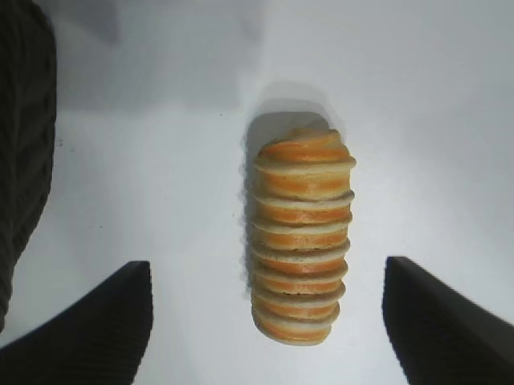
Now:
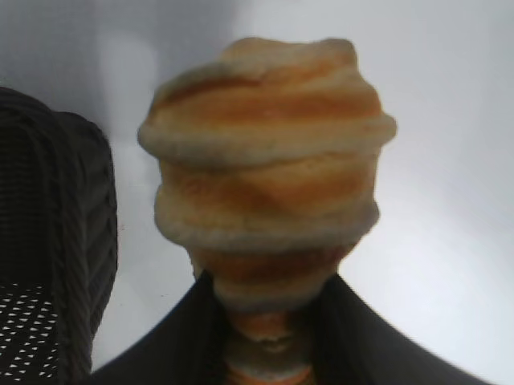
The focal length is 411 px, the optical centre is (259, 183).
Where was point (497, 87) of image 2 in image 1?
[443, 22]
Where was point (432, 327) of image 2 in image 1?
[357, 270]
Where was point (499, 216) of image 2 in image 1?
[431, 159]
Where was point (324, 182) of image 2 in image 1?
moved
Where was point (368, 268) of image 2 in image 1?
hidden
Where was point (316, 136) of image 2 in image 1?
moved
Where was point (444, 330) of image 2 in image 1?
[369, 274]
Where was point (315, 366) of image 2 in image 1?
on the gripper
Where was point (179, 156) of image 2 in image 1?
moved
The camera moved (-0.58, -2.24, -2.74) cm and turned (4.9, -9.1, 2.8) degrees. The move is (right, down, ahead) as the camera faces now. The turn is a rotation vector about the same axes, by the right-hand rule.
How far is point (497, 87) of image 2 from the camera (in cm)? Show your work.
In image 1: (443, 22)
Lens distortion: small
With the camera's turn undone = (443, 22) rotated by (-4.9, 9.1, -2.8) degrees = (512, 39)
Shift in y = 39 - 87 = -48 px
Pixels from centre = 39 - 183 = -144 px
Depth = (focal length * move down - pixels from centre * move ahead) / shift = (411 * (-2.24) - (-144) * (-2.74)) / (-48) = (-920.64 - 394.56) / (-48) = -1315.2 / (-48) = 27.4 cm
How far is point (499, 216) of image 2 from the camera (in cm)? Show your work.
In image 1: (431, 159)
Lens distortion: small
With the camera's turn undone = (431, 159) rotated by (-4.9, 9.1, -2.8) degrees = (513, 183)
Shift in y = 183 - 216 = -33 px
Pixels from centre = 183 - 183 = 0 px
Depth = (focal length * move down - pixels from centre * move ahead) / shift = (411 * (-2.24) - 0 * (-2.74)) / (-33) = (-920.64 - 0) / (-33) = -920.64 / (-33) = 27.9 cm
